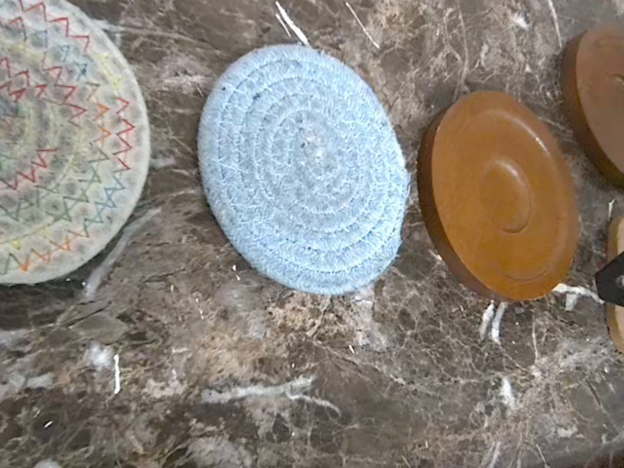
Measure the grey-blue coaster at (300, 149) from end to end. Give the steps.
Real size ≈ 10.7 cm
Opposite edges: (262, 49), (343, 292)
Size in the image = √((343 − 262)² + (292 − 49)²) = 256 px
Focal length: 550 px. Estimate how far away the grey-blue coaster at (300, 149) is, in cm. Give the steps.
Depth = focal length × real size ÷ size in the image = 550 × 10.7 ÷ 256 = 23.0 cm
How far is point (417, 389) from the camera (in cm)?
25.2
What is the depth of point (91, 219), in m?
0.193
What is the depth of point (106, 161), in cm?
19.9
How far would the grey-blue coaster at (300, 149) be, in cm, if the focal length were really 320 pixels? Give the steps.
Depth = focal length × real size ÷ size in the image = 320 × 10.7 ÷ 256 = 13.4 cm
